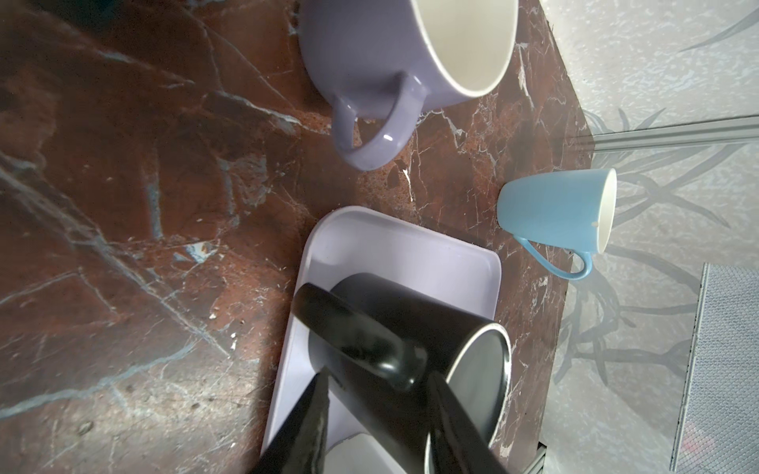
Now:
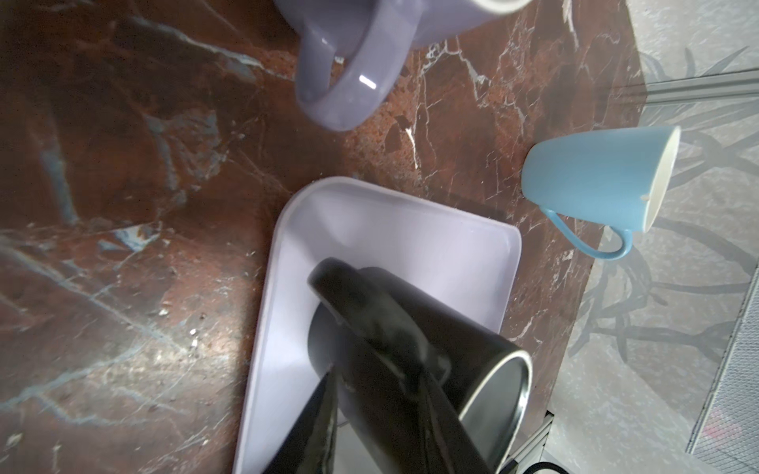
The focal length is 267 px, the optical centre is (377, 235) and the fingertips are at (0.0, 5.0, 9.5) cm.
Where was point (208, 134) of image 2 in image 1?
[259, 172]
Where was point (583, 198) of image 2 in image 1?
[546, 225]
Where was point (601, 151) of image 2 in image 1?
[557, 187]
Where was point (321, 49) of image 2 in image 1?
[347, 112]
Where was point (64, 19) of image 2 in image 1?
[175, 93]
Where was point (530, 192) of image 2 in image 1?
[505, 223]
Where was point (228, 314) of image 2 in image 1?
[261, 321]
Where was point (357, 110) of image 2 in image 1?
[381, 158]
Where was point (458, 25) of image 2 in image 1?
[448, 102]
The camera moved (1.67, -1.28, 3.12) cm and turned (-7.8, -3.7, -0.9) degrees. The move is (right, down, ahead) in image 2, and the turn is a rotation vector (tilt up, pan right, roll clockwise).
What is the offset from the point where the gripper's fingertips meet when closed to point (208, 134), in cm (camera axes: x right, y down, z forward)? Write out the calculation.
Match in image 1: (259, 172)
Lens distortion: small
With the camera's turn undone = (259, 172) rotated by (7.8, 3.7, 0.9) degrees = (276, 133)
Disparity in x = 276 - 208 = 68 px
Pixels from centre = 276 - 377 = -101 px
Depth = (focal length * move right - pixels from centre * move ahead) / disparity = (267 * 1.67 - (-101) * 3.12) / 68 = (445.89 - (-315.12)) / 68 = 761.01 / 68 = 11.2 cm
Right of the camera: about -7.1 cm
Down from the camera: about -4.0 cm
From the fingertips = (right, down, depth) - fingertips = (-7.1, -4.0, 11.2) - (0.0, 5.0, 9.5) = (-7.1, -9.0, 1.7) cm
Between the fingers? no
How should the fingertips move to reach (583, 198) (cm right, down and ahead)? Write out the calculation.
Match in image 1: (546, 225)
Lens distortion: small
With the camera's turn undone = (546, 225) rotated by (7.8, 3.7, 0.9) degrees = (574, 190)
Disparity in x = 574 - 583 = -9 px, too small to triangulate
Depth by eye: about 24.2 cm
Right of the camera: about 18.7 cm
Down from the camera: about -3.1 cm
From the fingertips = (right, down, depth) - fingertips = (18.7, -3.1, 24.2) - (0.0, 5.0, 9.5) = (18.7, -8.1, 14.7) cm
Between the fingers? no
